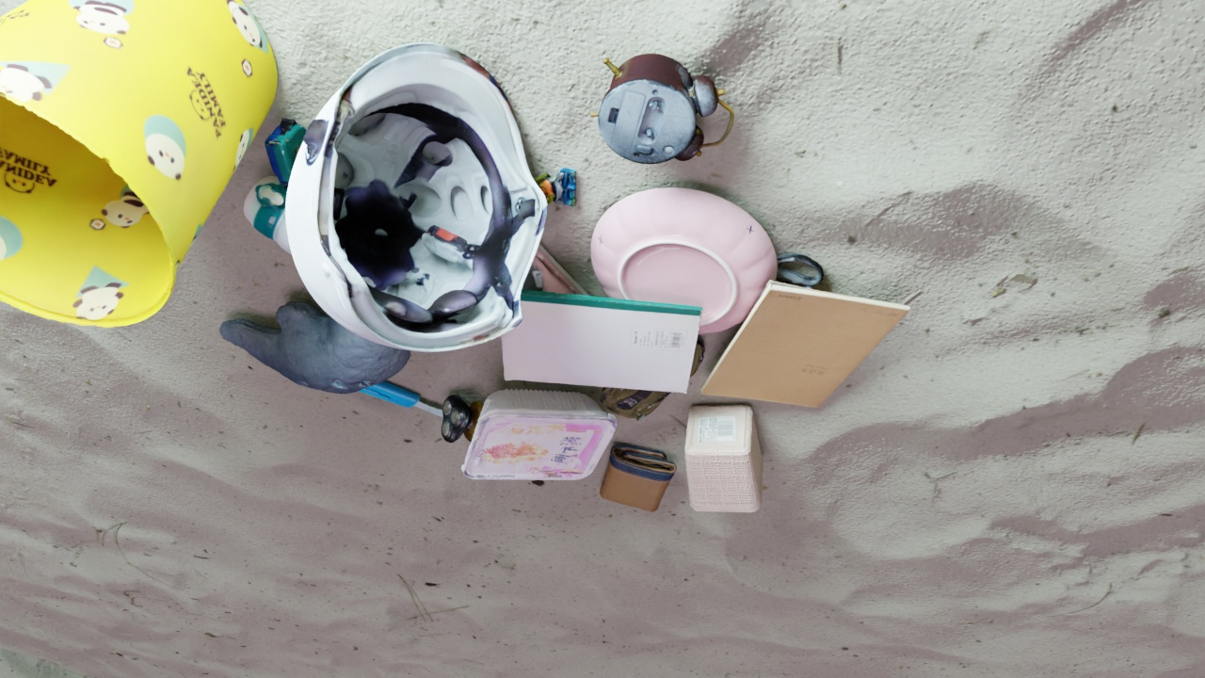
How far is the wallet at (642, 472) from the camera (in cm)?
118.0
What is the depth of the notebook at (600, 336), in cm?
92.9
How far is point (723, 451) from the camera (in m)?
1.020
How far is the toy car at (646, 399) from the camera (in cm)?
100.9
